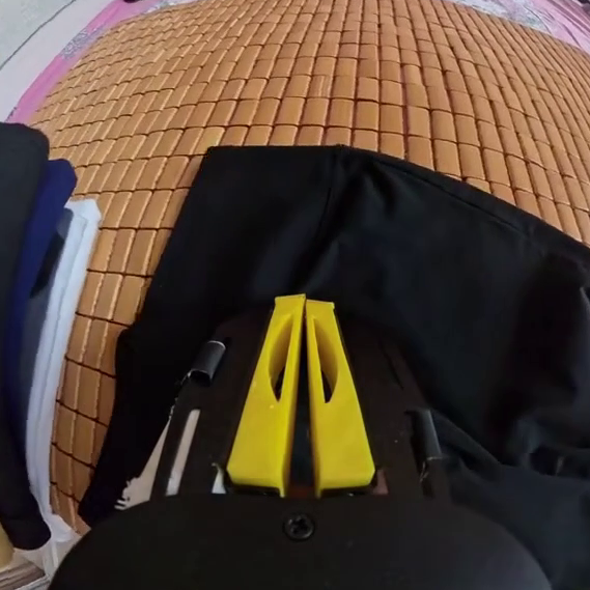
**What's the distance from my viewpoint to the spot at pixel 328,147? Answer in a sentence.**
From where the picture was taken, the spot at pixel 328,147 is about 9.3 inches away.

**What's the distance from my viewpoint to the spot at pixel 311,130? Answer in a sentence.**
From where the picture was taken, the spot at pixel 311,130 is about 10.1 inches away.

**What's the distance from my viewpoint to the spot at pixel 66,178? Answer in a sentence.**
From where the picture was taken, the spot at pixel 66,178 is about 6.5 inches away.

**What's the distance from my viewpoint to the spot at pixel 197,436? Answer in a sentence.**
From where the picture was taken, the spot at pixel 197,436 is about 2.7 inches away.

**What's the distance from my viewpoint to the spot at pixel 130,221? Answer in a sentence.**
From where the picture was taken, the spot at pixel 130,221 is about 9.9 inches away.

**What's the distance from my viewpoint to the spot at pixel 167,295? Answer in a sentence.**
From where the picture was taken, the spot at pixel 167,295 is about 8.8 inches away.

**Find the distance between the spot at pixel 194,529 and the camera. Answer in a sentence.**
The camera's distance to the spot at pixel 194,529 comes out to 1.7 inches.

